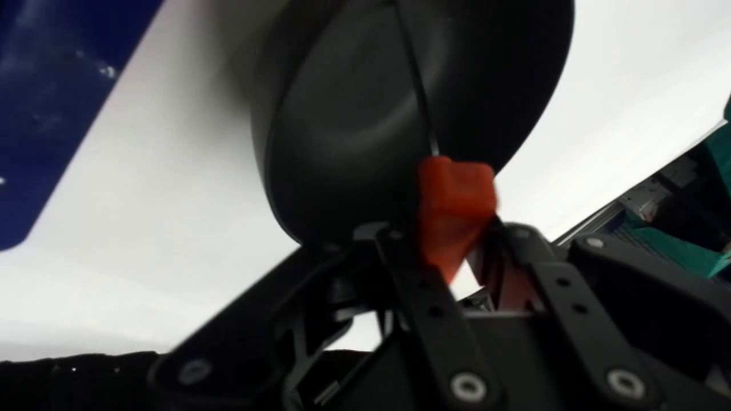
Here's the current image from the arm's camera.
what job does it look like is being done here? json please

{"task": "using a tool with an orange end and a thin dark shaft in or over a black bowl-like container"}

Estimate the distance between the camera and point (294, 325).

around 100mm

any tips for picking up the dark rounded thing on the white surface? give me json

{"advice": "grip it gently by the rim and keep it level in case there's something inside"}

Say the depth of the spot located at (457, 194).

around 125mm

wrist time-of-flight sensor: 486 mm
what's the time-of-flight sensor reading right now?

it's reading 486 mm.

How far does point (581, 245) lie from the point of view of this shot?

around 118mm

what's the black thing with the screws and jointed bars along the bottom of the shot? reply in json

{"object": "robot gripper"}

